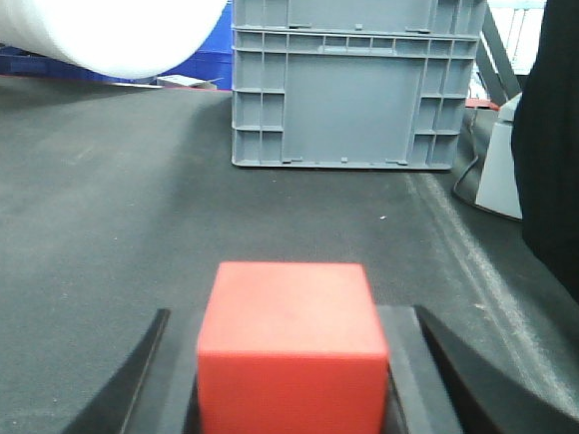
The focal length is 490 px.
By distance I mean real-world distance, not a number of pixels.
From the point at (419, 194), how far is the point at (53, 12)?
89.0 cm.

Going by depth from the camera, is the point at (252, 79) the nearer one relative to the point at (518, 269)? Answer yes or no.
No.

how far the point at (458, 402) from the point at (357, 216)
64.0 cm.

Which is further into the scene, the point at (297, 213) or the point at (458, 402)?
The point at (297, 213).

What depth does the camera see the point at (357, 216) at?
71.8 cm.

